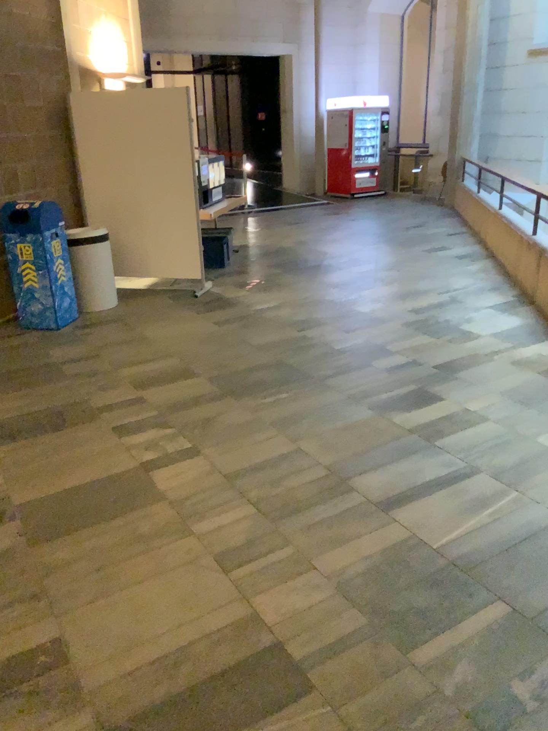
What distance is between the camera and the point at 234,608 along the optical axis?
2137 mm

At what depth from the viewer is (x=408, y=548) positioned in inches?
94.6

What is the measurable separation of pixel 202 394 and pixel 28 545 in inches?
61.7

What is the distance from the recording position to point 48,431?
3447 millimetres

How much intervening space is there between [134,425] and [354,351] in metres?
1.75

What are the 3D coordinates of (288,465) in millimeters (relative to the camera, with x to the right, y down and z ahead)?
(77, 540, 3027)

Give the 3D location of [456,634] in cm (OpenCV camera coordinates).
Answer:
(61, 91, 199)

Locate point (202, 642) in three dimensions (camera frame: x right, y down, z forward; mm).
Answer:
(-232, 940, 1996)

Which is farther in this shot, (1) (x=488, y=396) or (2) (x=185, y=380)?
(2) (x=185, y=380)

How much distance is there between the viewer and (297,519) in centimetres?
261

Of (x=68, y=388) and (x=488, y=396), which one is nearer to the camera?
(x=488, y=396)

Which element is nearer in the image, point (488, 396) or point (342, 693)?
point (342, 693)

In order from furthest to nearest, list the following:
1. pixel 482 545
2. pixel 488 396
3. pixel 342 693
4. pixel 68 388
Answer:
pixel 68 388, pixel 488 396, pixel 482 545, pixel 342 693

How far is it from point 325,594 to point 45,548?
1159 mm

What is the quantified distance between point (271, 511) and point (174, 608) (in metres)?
0.66

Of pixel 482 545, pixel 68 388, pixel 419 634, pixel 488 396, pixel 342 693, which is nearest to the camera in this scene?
pixel 342 693

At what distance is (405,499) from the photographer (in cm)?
271

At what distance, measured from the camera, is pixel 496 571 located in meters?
2.26

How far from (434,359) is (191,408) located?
1734mm

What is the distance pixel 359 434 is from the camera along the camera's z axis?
10.8 feet

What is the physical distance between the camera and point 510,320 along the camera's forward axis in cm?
493

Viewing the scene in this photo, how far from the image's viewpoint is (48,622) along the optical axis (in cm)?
210

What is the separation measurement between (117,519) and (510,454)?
193 cm
